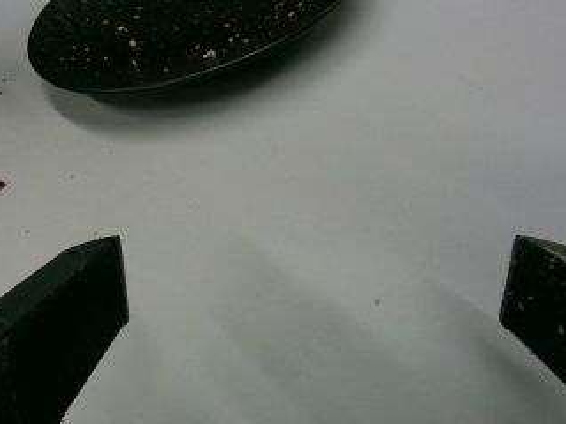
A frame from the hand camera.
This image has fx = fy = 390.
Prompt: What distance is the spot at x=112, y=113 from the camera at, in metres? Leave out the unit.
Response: 0.207

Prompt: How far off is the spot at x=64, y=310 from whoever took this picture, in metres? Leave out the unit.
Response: 0.061

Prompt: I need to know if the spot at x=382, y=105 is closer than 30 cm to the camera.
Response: Yes.

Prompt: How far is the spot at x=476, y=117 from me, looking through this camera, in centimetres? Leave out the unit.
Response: 15.5

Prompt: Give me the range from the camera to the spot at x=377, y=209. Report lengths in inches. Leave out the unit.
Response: 5.5

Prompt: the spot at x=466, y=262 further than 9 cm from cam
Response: Yes.

